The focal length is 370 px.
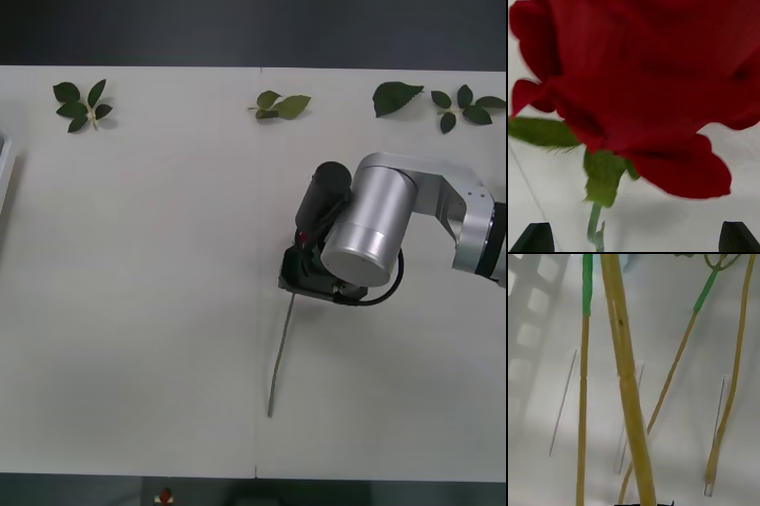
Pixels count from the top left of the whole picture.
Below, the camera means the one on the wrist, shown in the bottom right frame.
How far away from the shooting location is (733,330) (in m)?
0.251

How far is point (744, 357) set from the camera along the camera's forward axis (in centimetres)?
24.7

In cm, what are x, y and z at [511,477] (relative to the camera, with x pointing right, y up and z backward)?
(-8.4, -6.7, -27.0)

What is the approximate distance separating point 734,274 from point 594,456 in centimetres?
16.1

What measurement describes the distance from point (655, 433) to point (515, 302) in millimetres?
127

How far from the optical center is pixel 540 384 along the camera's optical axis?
278mm

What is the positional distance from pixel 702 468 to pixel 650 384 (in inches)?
2.52

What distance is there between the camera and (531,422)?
0.902 feet

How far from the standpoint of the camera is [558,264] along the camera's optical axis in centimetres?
27.5

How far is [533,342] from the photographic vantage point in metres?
0.267

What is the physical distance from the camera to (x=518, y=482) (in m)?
0.270

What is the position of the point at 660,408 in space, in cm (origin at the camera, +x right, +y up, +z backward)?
(1.8, -1.8, -25.5)

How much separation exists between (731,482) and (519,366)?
6.26 inches

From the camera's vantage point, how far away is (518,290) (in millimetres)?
241

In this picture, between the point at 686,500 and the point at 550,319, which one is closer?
the point at 686,500
